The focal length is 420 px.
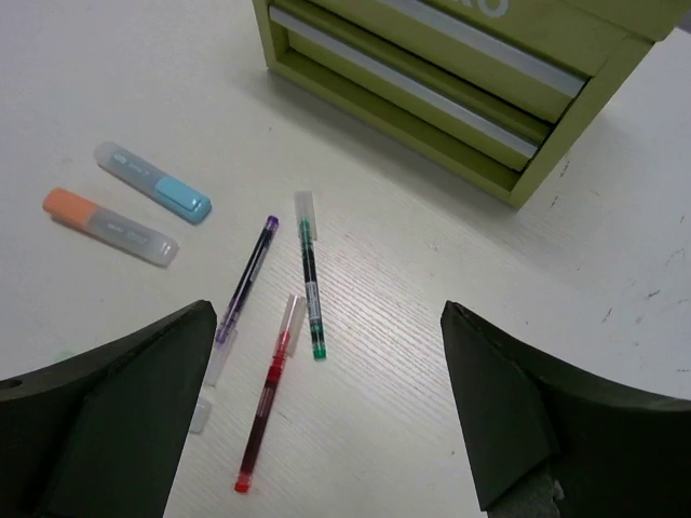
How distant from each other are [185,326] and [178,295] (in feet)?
0.76

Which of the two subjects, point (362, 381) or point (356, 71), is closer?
point (362, 381)

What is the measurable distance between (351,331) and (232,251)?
118 mm

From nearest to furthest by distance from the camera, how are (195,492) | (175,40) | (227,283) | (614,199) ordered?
1. (195,492)
2. (227,283)
3. (614,199)
4. (175,40)

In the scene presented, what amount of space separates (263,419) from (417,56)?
291 millimetres

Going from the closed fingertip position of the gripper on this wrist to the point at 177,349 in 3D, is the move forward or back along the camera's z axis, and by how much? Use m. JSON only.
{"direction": "back", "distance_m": 0.031}

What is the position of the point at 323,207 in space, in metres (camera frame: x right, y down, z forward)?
(-0.019, -0.050, 0.364)

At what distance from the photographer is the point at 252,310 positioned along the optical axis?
0.33 metres

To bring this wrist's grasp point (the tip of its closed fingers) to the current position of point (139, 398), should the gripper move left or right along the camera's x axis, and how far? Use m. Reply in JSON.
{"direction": "left", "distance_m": 0.041}

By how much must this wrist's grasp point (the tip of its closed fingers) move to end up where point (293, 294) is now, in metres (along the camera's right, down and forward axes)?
(-0.036, 0.006, 0.188)

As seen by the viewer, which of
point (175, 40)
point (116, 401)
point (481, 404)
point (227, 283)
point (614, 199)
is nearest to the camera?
point (116, 401)

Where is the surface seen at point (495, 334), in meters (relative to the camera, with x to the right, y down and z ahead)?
(0.040, 0.018, 0.113)

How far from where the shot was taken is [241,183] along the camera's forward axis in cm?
37.3

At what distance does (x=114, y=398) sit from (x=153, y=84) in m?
0.41

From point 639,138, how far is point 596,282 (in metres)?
0.16

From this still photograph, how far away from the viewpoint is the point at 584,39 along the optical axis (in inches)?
8.56

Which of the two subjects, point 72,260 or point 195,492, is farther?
point 72,260

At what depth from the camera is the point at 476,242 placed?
1.161 feet

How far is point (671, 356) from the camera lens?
0.32 metres

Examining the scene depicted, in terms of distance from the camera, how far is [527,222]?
36.0cm

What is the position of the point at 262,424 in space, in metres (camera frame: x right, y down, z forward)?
(-0.059, 0.113, 0.299)

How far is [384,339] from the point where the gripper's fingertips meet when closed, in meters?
0.18

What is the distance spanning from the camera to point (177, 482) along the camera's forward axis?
11.43 inches

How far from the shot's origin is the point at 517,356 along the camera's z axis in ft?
0.32

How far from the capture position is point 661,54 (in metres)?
0.42

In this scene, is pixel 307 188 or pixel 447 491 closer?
pixel 447 491

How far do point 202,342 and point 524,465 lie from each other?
100 millimetres
